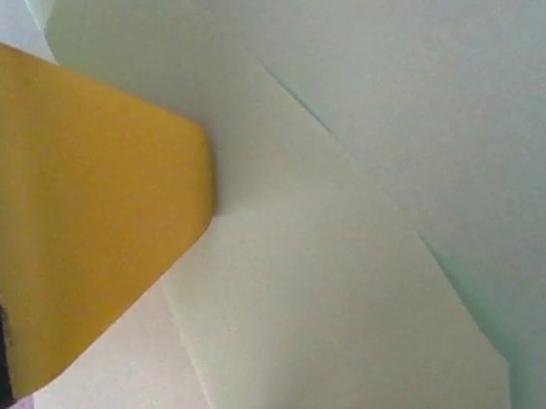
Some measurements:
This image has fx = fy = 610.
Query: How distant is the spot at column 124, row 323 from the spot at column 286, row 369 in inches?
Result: roughly 1.3 inches
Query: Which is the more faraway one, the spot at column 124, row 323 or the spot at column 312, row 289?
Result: The spot at column 124, row 323 is the more distant one.
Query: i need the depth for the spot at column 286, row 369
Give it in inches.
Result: The camera is 3.4 inches from the spot at column 286, row 369.
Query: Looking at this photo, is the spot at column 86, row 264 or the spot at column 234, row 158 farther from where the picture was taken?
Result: The spot at column 234, row 158 lies farther out.
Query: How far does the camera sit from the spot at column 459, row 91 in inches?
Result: 2.7 inches, roughly.
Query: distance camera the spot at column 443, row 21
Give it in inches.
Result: It's 2.7 inches away.
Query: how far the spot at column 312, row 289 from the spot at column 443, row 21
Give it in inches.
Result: Somewhere around 1.4 inches.
